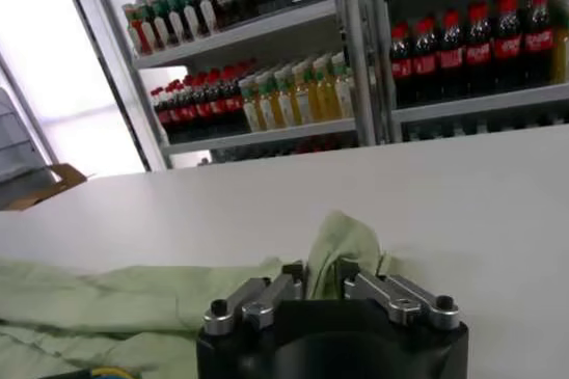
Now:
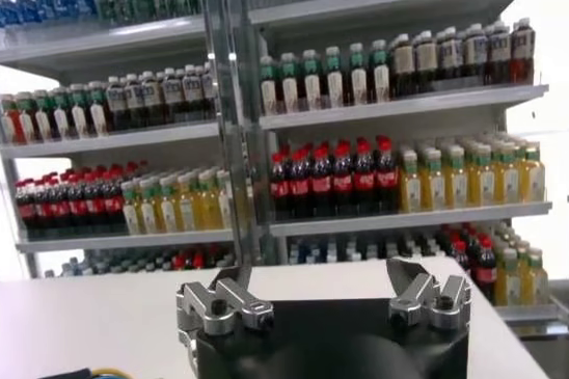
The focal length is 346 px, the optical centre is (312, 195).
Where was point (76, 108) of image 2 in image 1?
[187, 8]
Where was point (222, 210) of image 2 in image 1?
[340, 99]
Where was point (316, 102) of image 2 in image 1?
out of view
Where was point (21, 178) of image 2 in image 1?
[150, 88]
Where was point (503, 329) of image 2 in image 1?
out of view
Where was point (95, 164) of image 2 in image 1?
[208, 67]
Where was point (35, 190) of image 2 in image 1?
[166, 97]
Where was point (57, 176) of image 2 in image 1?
[180, 82]
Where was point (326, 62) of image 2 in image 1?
out of view
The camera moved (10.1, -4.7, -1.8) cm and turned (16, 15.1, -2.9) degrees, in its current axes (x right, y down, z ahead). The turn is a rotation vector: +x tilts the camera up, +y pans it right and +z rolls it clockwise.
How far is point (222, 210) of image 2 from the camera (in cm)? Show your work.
Match in image 1: (340, 99)
Lens distortion: small
With the camera's turn undone = (340, 99) rotated by (-16, -15.1, 2.9) degrees = (250, 197)
Parallax in x = 250 - 222 = 28 px
Pixels from centre = 250 - 312 = -62 px
Depth = (focal length · move right - pixels from centre · move ahead) / parallax = (346 · 10.1 - (-62) · (-1.8)) / 28 = (3494.6 - 111.6) / 28 = 3383 / 28 = 120.8 cm
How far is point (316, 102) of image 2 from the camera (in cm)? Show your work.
Match in image 1: out of view, so can't triangulate
Depth by eye ≈ 113.4 cm
